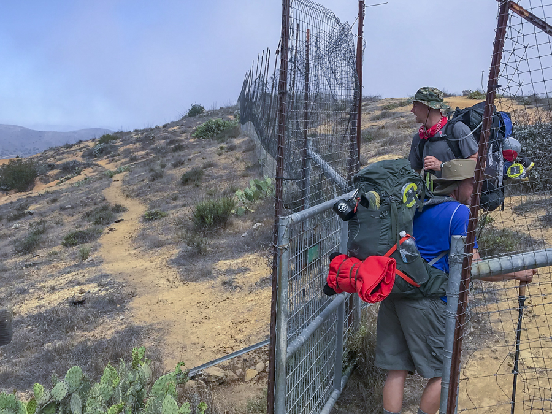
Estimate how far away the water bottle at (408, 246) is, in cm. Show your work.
Edge pixels: (401, 231), (408, 262)
True span ≈ 16.2 cm
Span in pixels = √((408 − 401)² + (262 − 231)²) = 32 px
Focal length ≈ 520 px
Depth = focal length × true span / span in pixels = 520 × 16.2 / 32 = 263.2 cm
